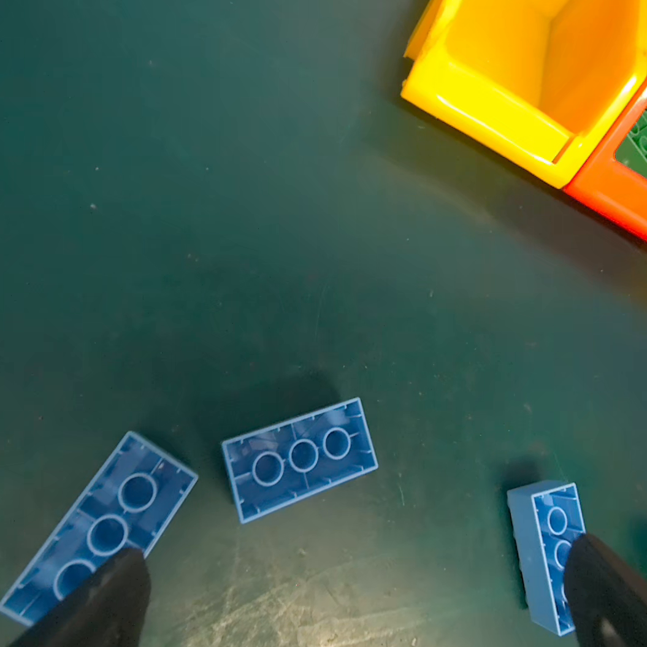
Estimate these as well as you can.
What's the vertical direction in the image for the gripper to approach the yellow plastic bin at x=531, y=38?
up
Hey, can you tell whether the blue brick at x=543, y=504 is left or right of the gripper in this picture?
right
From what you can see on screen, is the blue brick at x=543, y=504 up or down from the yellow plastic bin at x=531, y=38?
down
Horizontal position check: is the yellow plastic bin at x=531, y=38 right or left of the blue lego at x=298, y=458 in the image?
right
